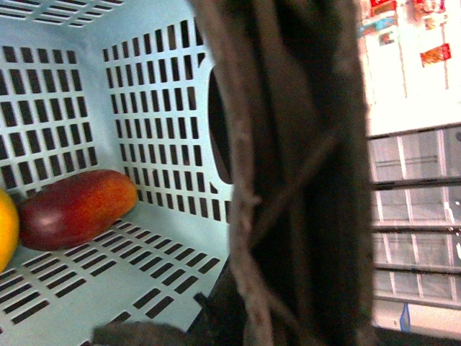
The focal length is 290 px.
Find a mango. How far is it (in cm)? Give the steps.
Pixel: (76, 208)
Endpoints: (64, 178), (88, 241)
Apparent span = sqrt((88 - 64)**2 + (241 - 178)**2) = 67 px
True span ~ 6.8 cm
Distance = focal length * true span / apparent span = 290 * 6.8 / 67 = 29.4 cm
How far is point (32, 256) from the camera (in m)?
0.282
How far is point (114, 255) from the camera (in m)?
0.281
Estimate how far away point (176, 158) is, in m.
0.290
